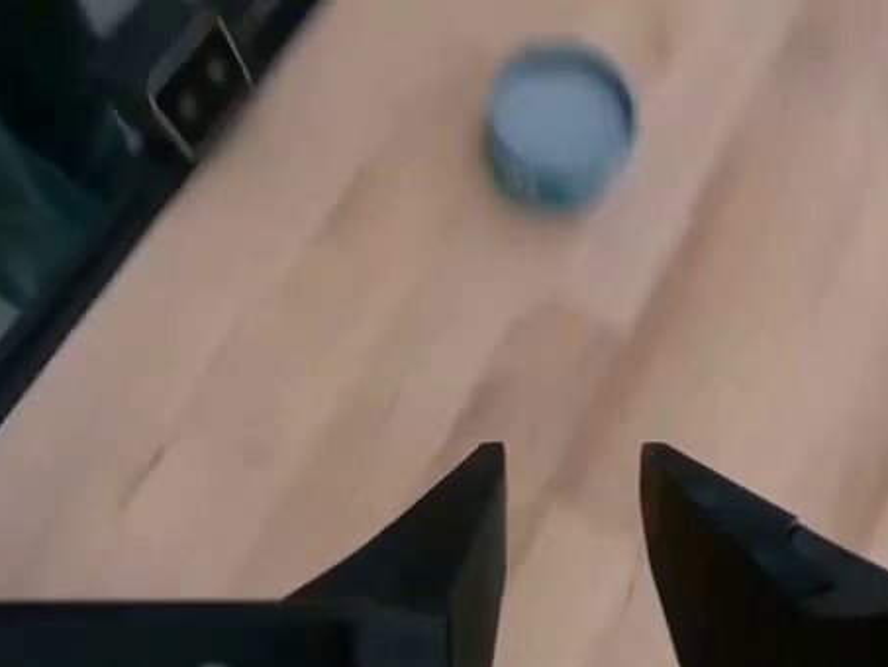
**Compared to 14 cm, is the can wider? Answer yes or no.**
No

